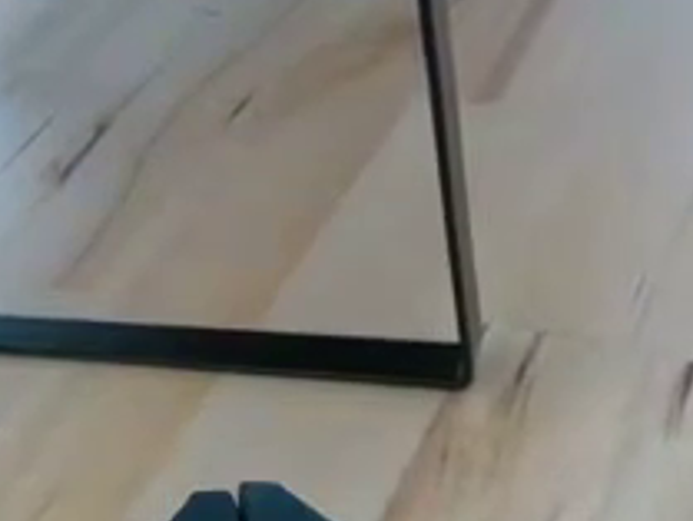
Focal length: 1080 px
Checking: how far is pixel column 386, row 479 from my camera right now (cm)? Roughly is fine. about 19 centimetres
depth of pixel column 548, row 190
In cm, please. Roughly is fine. about 25 centimetres
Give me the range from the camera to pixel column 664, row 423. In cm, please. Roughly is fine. about 19 centimetres
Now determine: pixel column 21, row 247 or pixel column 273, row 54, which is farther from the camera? pixel column 273, row 54
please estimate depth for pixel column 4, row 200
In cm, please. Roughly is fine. about 28 centimetres
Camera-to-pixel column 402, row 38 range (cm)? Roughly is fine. about 31 centimetres
